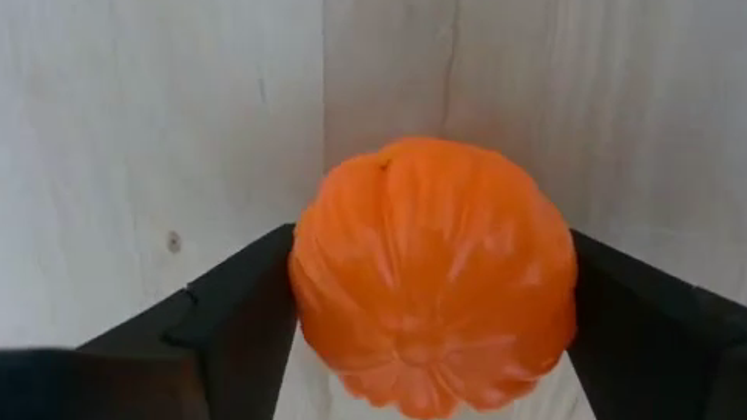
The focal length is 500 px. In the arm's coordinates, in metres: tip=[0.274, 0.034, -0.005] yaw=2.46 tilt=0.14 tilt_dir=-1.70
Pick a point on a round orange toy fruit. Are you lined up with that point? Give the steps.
Round orange toy fruit: at (434, 261)
Going straight down, the gripper lands at: (428, 251)
Error right in the picture ~ 0.001 m
Error up in the picture ~ 0.012 m
Picture right, in the arm's axes = (cos(yaw), sin(yaw)) = (cos(2.46), sin(2.46)) = (-0.777, 0.630)
Picture up, in the arm's axes = (-sin(yaw), cos(yaw)) = (-0.630, -0.777)
Move = error right * picture right + error up * picture up = 0.001 * (-0.777, 0.630) + 0.012 * (-0.630, -0.777) = (-0.008, -0.009) m
Goal = tip + move = (0.274, 0.034) + (-0.008, -0.009) = (0.266, 0.025) m
Length of the move = sqrt((-0.008)**2 + (-0.009)**2) = 0.012 m
Lined up (within 0.02 m)? 0.012 < 0.02, so yes
